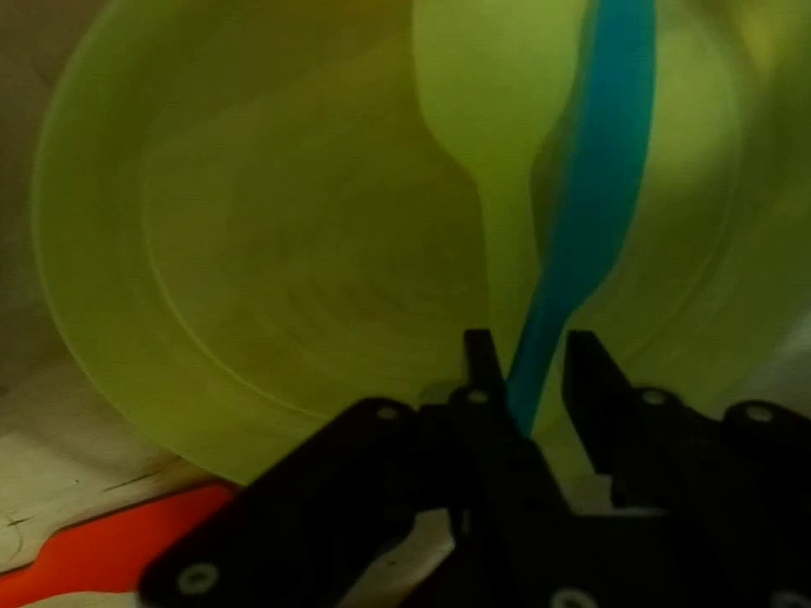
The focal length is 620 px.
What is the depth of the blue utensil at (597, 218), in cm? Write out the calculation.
Physical span ≈ 1.8 cm
Edges: (554, 210), (628, 225)
Apparent span = √((628 - 554)² + (225 - 210)²) = 76 px
Depth = focal length × physical span / apparent span = 620 × 1.8 / 76 = 14.7 cm
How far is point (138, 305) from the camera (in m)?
0.160
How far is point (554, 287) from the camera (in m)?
0.157
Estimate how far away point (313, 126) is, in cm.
13.7
